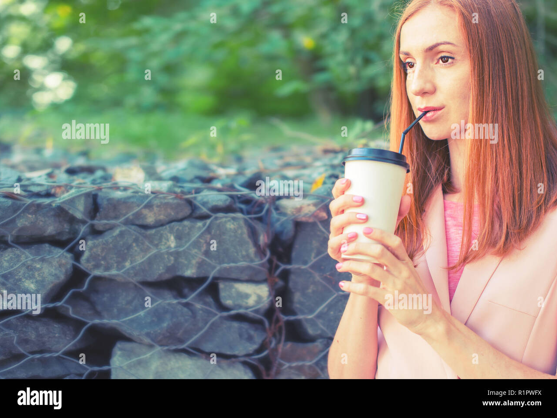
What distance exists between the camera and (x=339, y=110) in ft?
15.7

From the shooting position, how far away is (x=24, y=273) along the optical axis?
110cm

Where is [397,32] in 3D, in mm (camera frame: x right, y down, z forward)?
(274, -407, 1058)

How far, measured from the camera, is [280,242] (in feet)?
4.00

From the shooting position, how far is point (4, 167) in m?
1.70

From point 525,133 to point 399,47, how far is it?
1.09ft

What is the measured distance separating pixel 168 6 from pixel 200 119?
4.98 feet

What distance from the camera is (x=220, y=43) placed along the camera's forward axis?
346 cm

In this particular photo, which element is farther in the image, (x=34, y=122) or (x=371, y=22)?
(x=34, y=122)

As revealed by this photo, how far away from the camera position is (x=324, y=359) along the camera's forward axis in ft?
4.01

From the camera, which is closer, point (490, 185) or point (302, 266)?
point (490, 185)

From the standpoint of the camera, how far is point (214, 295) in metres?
1.20

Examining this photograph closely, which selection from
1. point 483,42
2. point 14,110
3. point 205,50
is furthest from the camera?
point 14,110

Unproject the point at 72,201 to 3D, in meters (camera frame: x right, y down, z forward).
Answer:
(-0.51, -0.02, 1.14)

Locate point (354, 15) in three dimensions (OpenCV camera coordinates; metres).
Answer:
(0.44, -1.12, 2.64)

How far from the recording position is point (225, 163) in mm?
1900

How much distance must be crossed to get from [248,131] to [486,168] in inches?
133

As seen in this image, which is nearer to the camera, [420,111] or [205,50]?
[420,111]

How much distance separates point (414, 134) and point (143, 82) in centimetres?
348

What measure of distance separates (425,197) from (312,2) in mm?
2202

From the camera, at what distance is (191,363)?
3.87 feet

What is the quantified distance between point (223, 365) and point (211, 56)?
2.82m

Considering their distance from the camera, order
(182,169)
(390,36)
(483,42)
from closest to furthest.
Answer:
1. (483,42)
2. (182,169)
3. (390,36)
